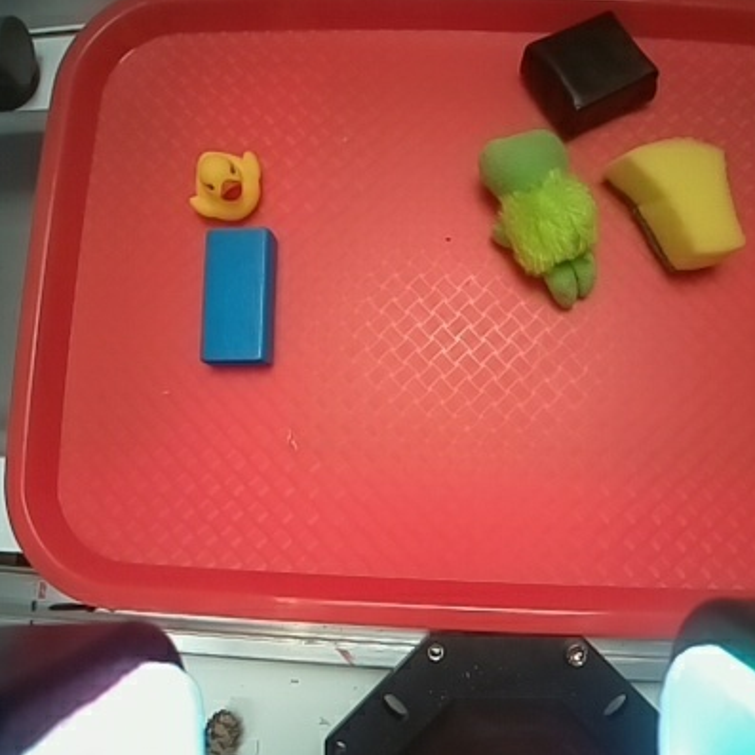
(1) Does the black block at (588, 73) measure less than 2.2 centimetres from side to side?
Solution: no
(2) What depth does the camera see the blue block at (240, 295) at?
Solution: Its depth is about 28.1 centimetres.
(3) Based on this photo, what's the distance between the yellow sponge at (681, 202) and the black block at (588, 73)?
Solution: My estimate is 7.6 centimetres.
